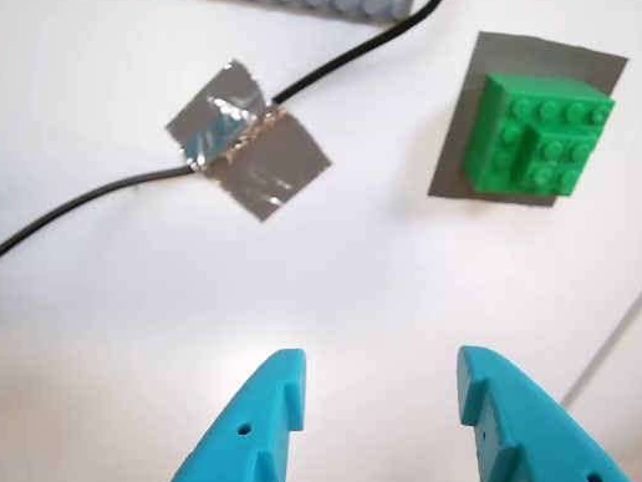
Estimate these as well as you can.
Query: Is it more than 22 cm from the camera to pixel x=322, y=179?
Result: Nope
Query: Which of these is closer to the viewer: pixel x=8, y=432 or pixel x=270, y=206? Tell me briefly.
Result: It looks like pixel x=270, y=206 is nearer.
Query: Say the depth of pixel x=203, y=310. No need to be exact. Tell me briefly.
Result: About 19 cm from the camera.
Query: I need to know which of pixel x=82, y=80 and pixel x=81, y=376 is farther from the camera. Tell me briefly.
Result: I think pixel x=81, y=376.
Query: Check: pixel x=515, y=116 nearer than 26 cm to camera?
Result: Yep
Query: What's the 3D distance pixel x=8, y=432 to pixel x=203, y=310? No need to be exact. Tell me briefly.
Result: Just about 14 cm.
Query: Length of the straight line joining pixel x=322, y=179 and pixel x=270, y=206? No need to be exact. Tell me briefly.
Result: The distance is about 2 cm.
